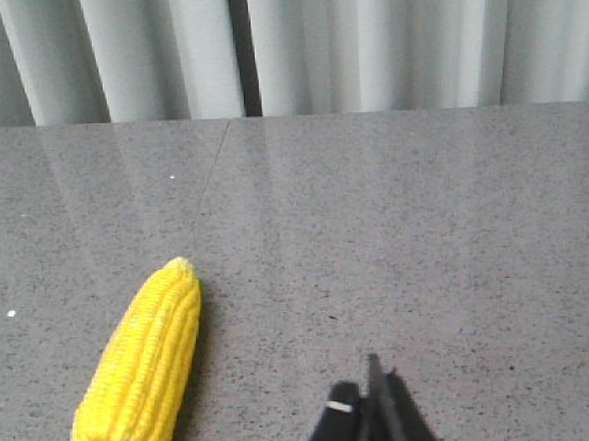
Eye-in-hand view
The side offset from the fingertips to the corn works out to 12 cm left.
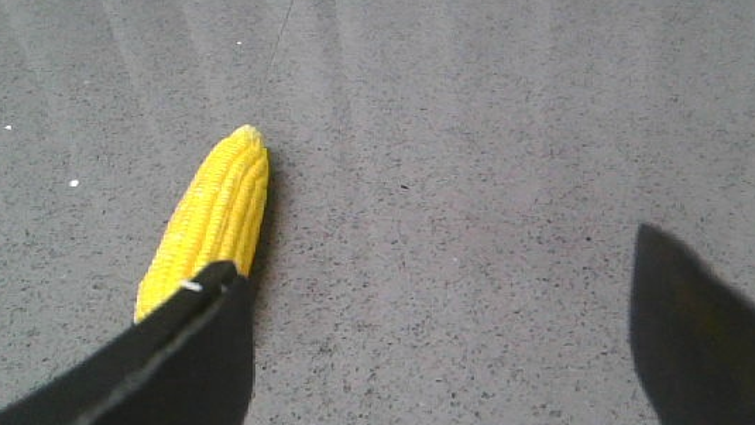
The side offset from the fingertips to the corn works out to 12 cm left.
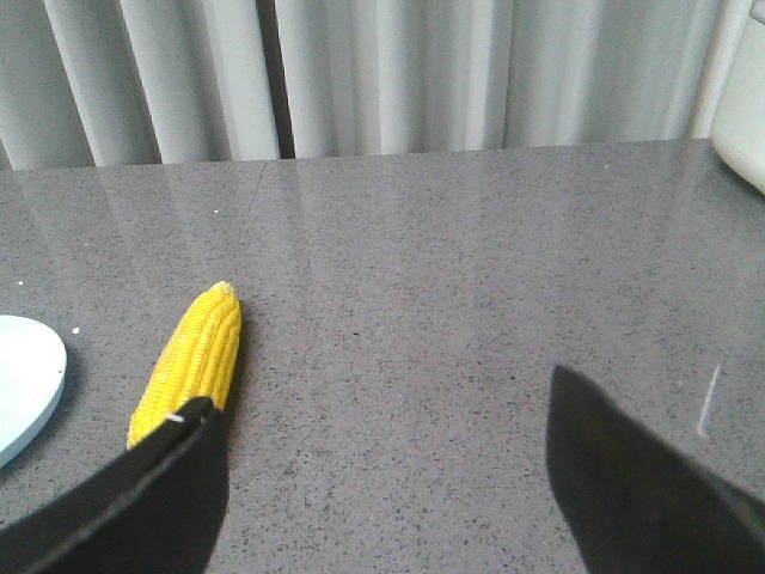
The side offset from the fingertips to the corn works out to 12 cm left.
